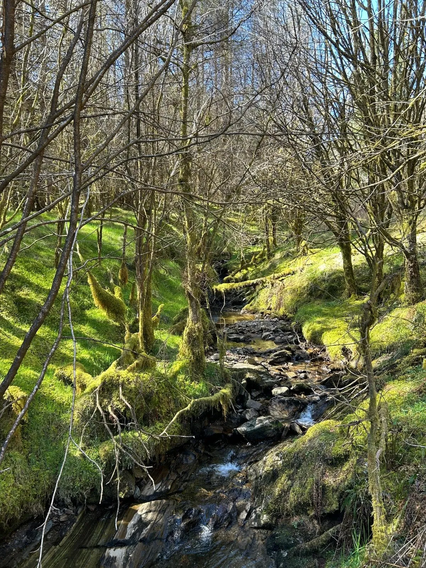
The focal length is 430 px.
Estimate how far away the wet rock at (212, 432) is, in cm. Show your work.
Edge pixels: (203, 432), (223, 430)
True size ≈ 33.5 cm
Size in the image = √((223 - 203)² + (432 - 430)²) = 20 px
Depth = focal length × true size / size in the image = 430 × 33.5 / 20 = 720.2 cm
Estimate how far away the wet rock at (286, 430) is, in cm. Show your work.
Edge pixels: (288, 423), (283, 439)
True size ≈ 27.0 cm
Size in the image = √((288 - 283)² + (439 - 423)²) = 17 px
Depth = focal length × true size / size in the image = 430 × 27.0 / 17 = 682.9 cm
